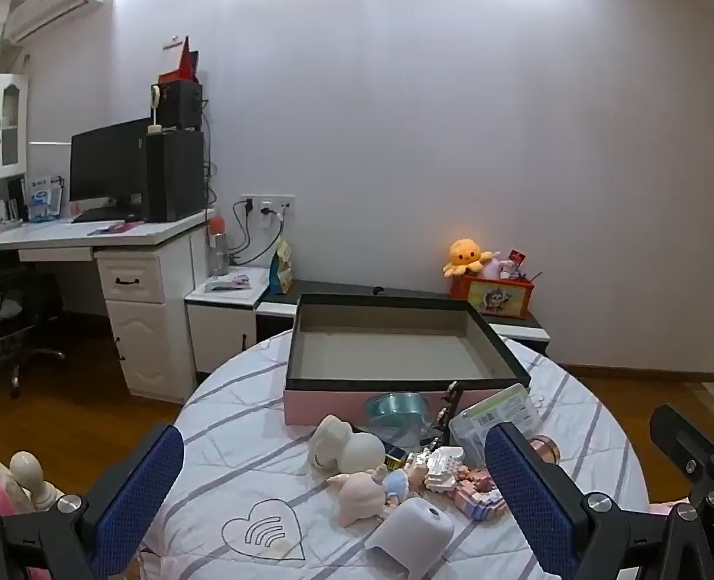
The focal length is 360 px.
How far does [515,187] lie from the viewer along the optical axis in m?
1.50

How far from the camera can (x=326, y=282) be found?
1689 mm

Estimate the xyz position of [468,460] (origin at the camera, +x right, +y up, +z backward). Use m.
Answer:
(0.108, -0.158, -0.306)

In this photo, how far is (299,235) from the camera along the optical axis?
63.90 inches

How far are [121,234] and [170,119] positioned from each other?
0.49 metres

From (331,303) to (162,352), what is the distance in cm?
101.5

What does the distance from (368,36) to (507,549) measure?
1.70 metres

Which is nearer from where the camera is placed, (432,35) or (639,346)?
(432,35)

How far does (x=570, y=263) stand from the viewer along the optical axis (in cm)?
159.1

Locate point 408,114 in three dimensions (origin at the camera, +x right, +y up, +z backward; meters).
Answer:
(0.227, 0.749, -1.421)

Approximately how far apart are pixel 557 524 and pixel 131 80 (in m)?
2.08

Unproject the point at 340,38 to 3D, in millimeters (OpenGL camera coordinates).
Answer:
(-49, 1102, -1310)

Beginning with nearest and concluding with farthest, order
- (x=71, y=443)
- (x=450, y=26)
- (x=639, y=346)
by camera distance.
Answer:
1. (x=71, y=443)
2. (x=450, y=26)
3. (x=639, y=346)

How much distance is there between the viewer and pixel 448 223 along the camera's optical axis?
5.156 feet

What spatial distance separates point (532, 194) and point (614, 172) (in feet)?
1.69

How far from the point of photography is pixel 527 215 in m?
1.53

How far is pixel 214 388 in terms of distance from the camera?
411 mm

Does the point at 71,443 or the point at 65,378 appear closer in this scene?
the point at 71,443

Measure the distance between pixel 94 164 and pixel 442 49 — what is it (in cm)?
168.9

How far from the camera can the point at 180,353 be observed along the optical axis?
1319 mm

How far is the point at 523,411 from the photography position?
1.079ft

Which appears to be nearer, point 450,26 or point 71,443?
point 71,443

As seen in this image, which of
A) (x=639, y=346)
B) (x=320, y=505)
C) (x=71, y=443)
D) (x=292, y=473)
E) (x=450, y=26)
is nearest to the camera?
(x=320, y=505)
